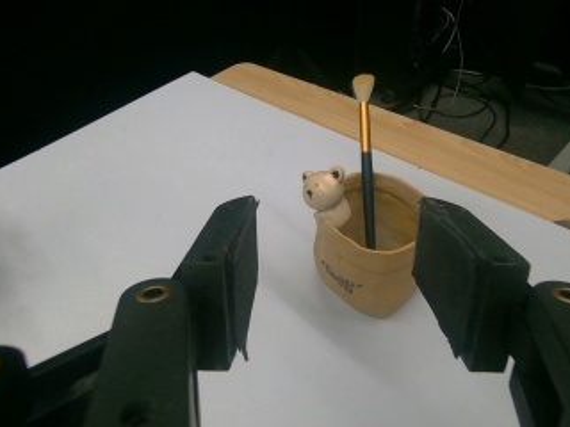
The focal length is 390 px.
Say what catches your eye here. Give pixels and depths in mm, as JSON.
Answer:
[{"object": "brush", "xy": [366, 161], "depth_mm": 267}]

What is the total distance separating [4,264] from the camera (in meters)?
0.375

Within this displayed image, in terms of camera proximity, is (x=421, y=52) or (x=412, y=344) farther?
(x=421, y=52)

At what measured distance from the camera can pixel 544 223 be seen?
0.317 metres

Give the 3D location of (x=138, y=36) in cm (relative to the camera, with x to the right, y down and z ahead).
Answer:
(-30.5, -37.0, 82.0)

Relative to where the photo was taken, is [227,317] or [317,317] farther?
[317,317]

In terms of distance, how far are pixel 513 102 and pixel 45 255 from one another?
72.96 inches

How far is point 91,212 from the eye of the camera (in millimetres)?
410

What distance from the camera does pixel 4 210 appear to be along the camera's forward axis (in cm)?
43.0

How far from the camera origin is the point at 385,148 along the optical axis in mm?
450

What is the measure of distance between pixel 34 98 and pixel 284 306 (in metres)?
0.661

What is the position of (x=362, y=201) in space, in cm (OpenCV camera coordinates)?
(5.8, -0.9, 28.8)

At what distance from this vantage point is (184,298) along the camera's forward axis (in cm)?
6.9

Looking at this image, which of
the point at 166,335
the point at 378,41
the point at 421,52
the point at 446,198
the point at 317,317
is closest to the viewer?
the point at 166,335

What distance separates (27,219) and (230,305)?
42.5cm

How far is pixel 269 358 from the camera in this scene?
272 millimetres

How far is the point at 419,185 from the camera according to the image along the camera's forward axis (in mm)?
372

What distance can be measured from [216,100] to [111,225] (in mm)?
238
